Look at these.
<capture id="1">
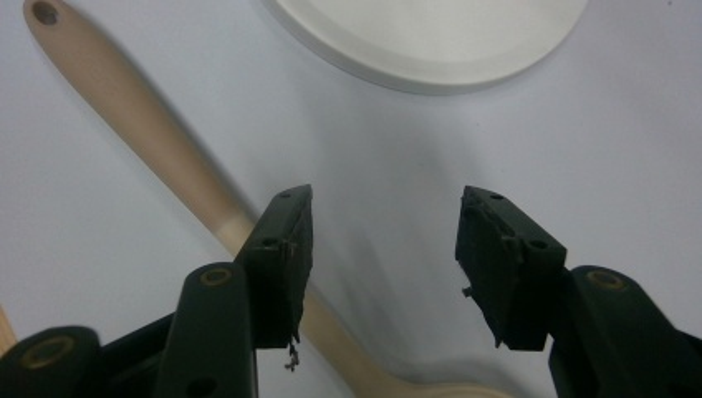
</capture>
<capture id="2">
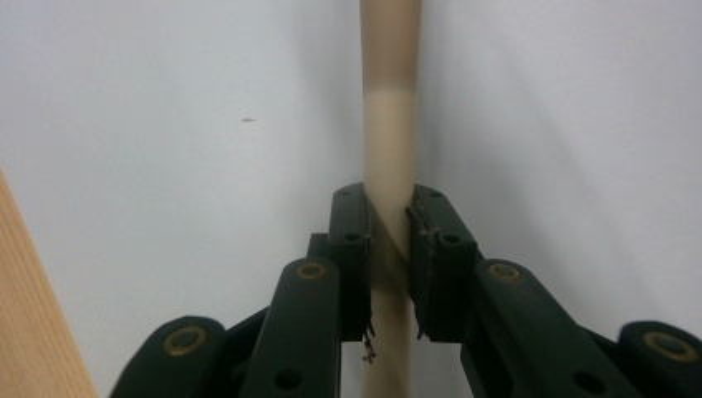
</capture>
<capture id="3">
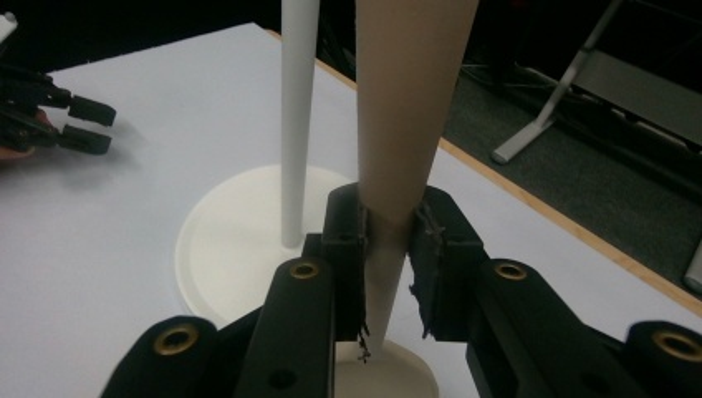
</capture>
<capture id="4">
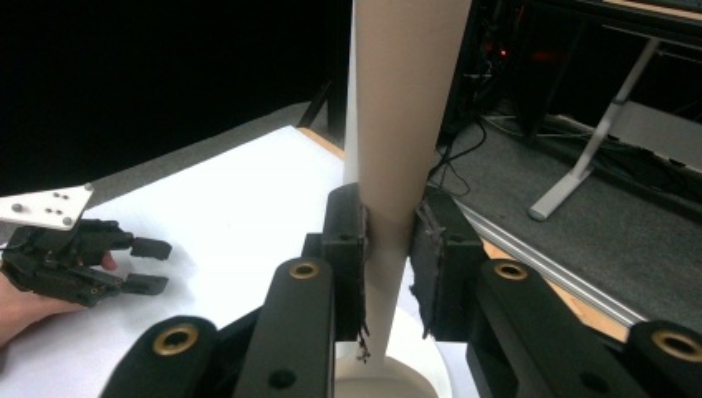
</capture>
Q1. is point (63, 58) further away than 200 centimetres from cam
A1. No.

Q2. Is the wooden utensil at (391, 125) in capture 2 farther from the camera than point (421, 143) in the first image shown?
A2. No.

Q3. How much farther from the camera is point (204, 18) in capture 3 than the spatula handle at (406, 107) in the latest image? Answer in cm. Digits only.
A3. 141.3

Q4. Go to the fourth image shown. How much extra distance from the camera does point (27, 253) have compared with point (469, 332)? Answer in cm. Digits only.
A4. 25.5

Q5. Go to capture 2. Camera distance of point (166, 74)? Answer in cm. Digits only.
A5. 12.8

